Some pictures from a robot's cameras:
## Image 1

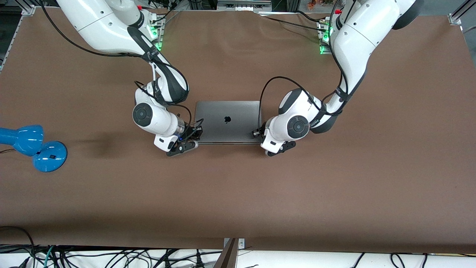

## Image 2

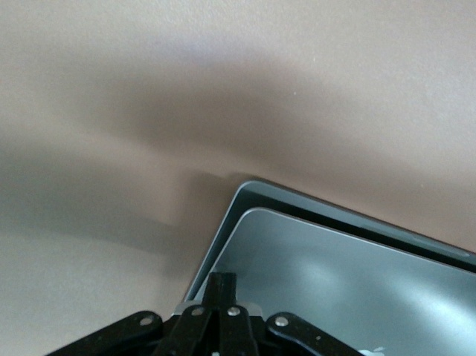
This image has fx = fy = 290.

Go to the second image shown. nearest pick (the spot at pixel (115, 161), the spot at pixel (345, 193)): the spot at pixel (115, 161)
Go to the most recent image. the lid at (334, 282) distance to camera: 0.191 m
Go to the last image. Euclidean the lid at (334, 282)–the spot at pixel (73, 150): 0.176 m
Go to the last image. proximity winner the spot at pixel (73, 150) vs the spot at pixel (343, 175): the spot at pixel (73, 150)
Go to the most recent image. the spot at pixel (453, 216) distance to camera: 0.197 m
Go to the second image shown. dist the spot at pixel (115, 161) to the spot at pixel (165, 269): 0.081 m
